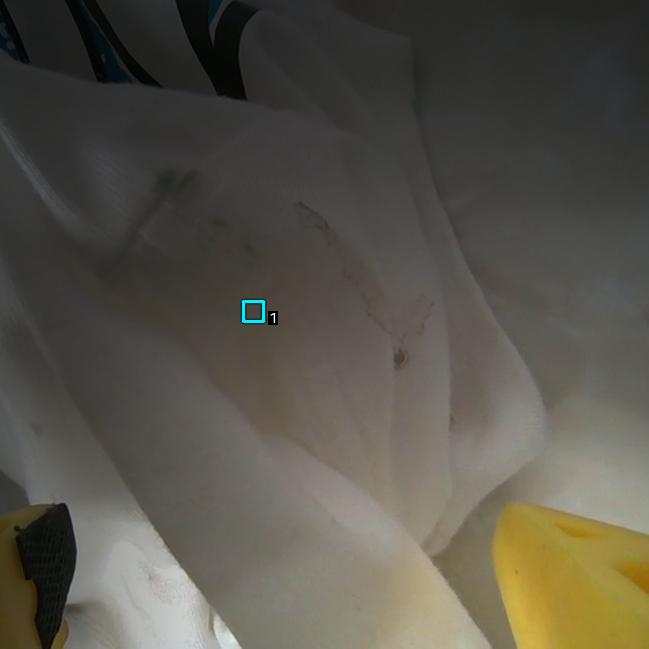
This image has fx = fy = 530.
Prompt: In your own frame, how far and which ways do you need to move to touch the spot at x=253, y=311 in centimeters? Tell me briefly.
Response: 0.5 cm to the left, 3.8 cm up and 0.9 cm forward to reach the spot at x=253, y=311.

